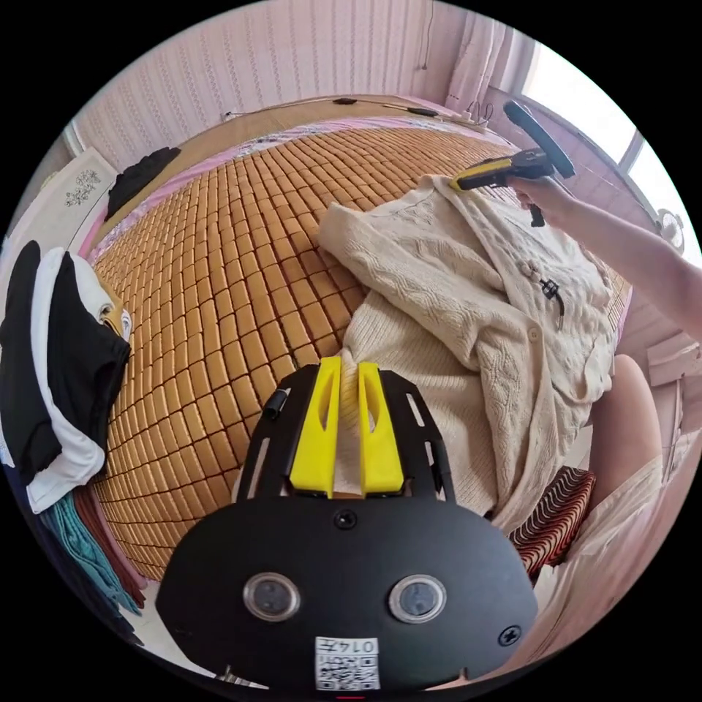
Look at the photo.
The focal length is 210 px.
Q1. What's the camera's distance to the spot at (x=236, y=196)? Report lengths in cm.
A1. ~30.9 cm

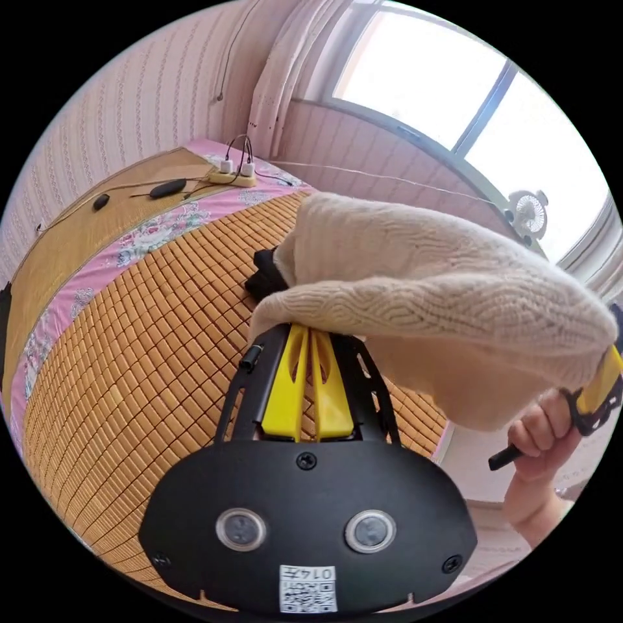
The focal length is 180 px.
Q2. What's the camera's distance to the spot at (x=265, y=263)? Report lengths in cm.
A2. ~29.1 cm

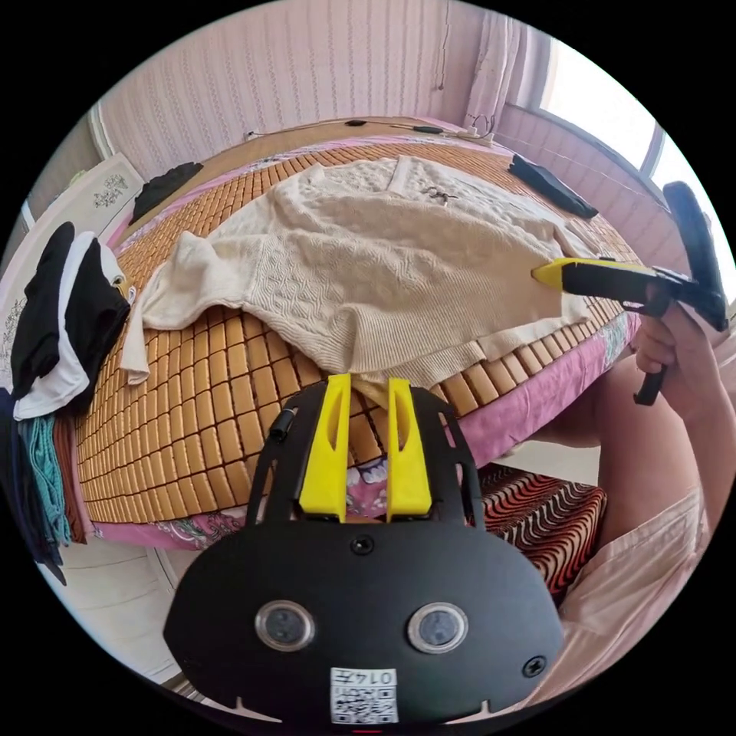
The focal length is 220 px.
Q3. What's the camera's distance to the spot at (x=249, y=363)? Report lengths in cm.
A3. ~23.0 cm

